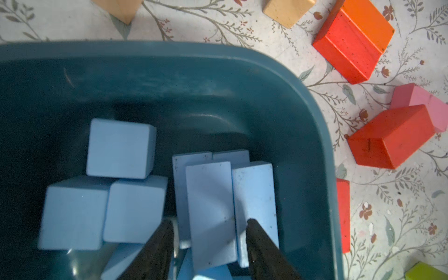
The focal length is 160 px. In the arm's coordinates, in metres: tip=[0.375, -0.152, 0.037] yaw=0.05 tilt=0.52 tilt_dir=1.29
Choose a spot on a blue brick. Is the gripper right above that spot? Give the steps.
Blue brick: at (210, 194)
Going straight down, the gripper lands at: (213, 227)
Gap right in the picture: about -0.002 m
Gap up in the picture: about 0.019 m
Picture right, in the arm's axes = (cos(yaw), sin(yaw)) = (cos(0.05), sin(0.05)) = (0.999, 0.050)
Picture up, in the arm's axes = (-sin(yaw), cos(yaw)) = (-0.050, 0.999)
Move = gap right * picture right + gap up * picture up = -0.002 * (0.999, 0.050) + 0.019 * (-0.050, 0.999) = (-0.003, 0.019) m
New position = tip + move = (0.375, -0.152) + (-0.003, 0.019) = (0.372, -0.133) m
Length of the move = sqrt((-0.003)^2 + 0.019^2) = 0.019 m
Lined up (within 0.02 m)? 0.019 < 0.02, so yes
